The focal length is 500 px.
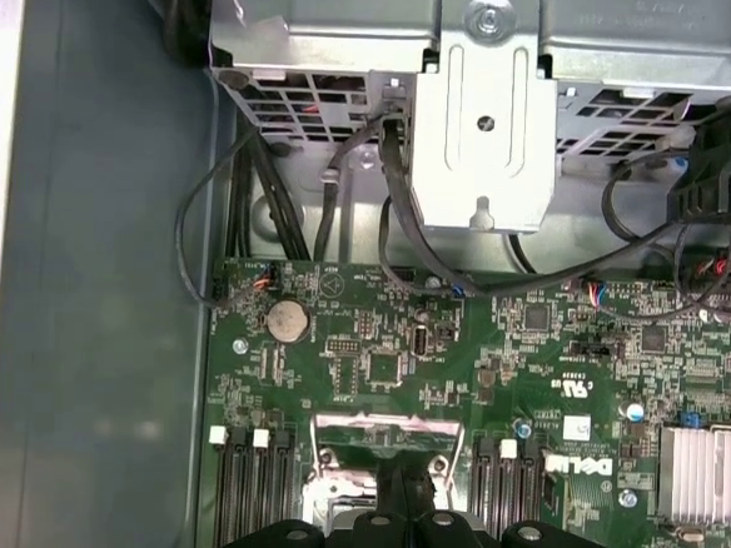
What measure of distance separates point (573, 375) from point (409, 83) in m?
0.161

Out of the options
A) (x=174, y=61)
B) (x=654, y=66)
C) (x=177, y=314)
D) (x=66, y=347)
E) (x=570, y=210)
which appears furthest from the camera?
(x=570, y=210)

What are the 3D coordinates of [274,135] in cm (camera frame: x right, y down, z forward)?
(-4.6, -7.0, 25.3)

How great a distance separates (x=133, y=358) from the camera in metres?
0.180

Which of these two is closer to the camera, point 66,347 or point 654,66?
point 66,347

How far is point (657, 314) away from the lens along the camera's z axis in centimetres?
23.1

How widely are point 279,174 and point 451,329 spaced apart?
0.123 metres

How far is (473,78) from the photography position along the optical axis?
16.8cm

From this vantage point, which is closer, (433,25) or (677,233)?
(433,25)

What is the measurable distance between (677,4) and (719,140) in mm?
52

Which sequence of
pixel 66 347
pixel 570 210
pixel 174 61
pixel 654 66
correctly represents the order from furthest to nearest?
pixel 570 210 → pixel 174 61 → pixel 654 66 → pixel 66 347

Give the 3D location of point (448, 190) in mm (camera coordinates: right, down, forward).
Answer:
(28, -28, 167)

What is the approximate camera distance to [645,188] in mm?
260

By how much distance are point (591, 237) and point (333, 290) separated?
138 mm

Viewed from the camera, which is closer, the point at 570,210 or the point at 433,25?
the point at 433,25

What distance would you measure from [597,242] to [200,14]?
21.2 cm

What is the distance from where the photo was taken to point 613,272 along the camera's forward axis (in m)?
0.251

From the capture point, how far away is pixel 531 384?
24.3 cm

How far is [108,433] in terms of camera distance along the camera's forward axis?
165 millimetres

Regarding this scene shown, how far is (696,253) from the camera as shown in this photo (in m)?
0.242

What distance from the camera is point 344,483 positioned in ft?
0.777

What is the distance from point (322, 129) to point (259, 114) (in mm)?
31

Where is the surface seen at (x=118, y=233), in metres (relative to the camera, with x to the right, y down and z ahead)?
(-0.080, -0.013, 0.162)
